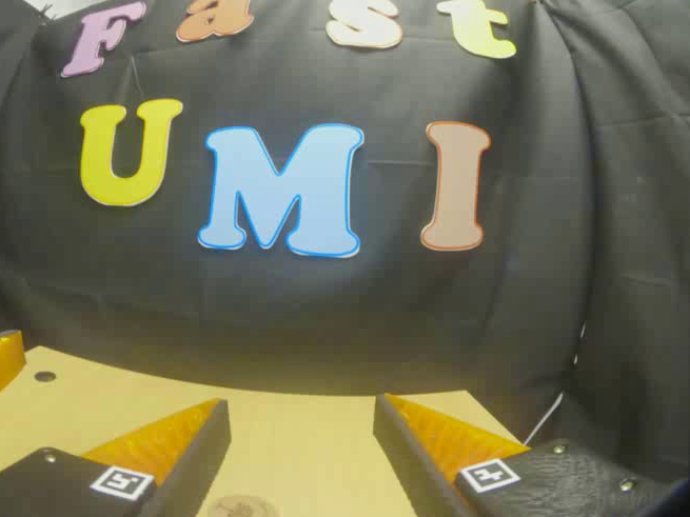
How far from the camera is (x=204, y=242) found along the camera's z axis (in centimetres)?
68.0

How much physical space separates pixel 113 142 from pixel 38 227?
352mm

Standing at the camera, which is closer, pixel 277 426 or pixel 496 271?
pixel 277 426

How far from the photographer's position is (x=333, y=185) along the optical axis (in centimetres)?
65.2

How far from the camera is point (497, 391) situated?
706 mm

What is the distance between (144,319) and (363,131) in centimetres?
68.8

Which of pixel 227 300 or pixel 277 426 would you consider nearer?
pixel 277 426

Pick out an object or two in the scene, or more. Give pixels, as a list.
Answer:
- round flat coaster [243, 514]

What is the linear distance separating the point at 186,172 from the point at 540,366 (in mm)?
986

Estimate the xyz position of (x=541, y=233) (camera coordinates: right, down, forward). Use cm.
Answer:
(45.2, -5.9, 67.9)

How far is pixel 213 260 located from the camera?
679mm

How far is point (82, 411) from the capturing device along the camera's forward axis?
418 mm

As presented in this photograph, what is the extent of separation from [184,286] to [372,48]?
2.512 feet

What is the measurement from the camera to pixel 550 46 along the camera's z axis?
0.65 meters

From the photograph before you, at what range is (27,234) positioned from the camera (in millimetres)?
631

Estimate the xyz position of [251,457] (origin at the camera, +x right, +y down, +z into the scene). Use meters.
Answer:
(-0.133, 0.355, 0.430)

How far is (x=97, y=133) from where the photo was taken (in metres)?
0.64
